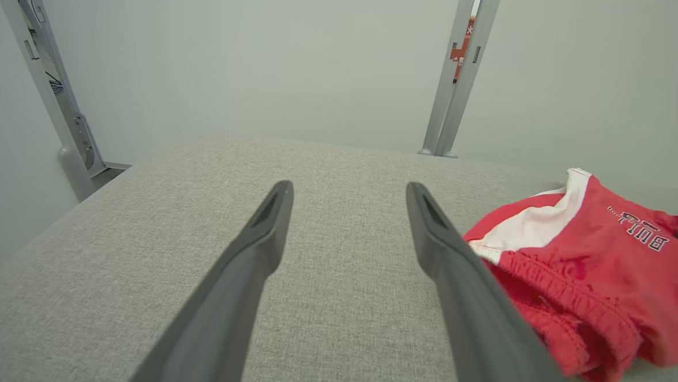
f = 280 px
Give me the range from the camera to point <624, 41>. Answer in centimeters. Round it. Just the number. 54
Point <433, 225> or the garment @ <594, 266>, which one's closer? point <433, 225>
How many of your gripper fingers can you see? I can see two gripper fingers.
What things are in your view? Red and white garment, grey fabric-like surface, pale panels, metal posts, gripper fingers
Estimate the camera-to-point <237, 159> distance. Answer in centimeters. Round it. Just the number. 38
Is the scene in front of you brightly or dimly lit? Brightly and evenly lit
